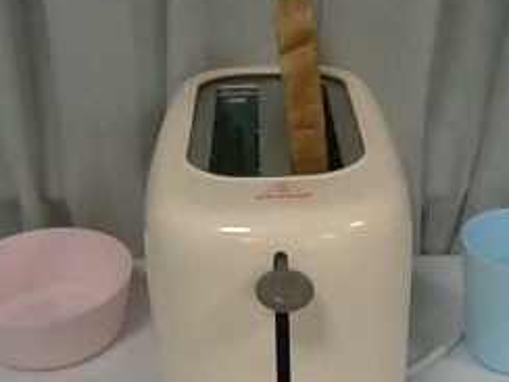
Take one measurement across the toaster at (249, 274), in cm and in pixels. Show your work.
Actual size ≈ 12.2 cm
Opposite edges: (149, 274), (409, 274)
Size in pixels = 409 − 149 = 260 px
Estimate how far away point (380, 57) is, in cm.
52.5
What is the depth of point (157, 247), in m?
0.382
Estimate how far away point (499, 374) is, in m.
0.516
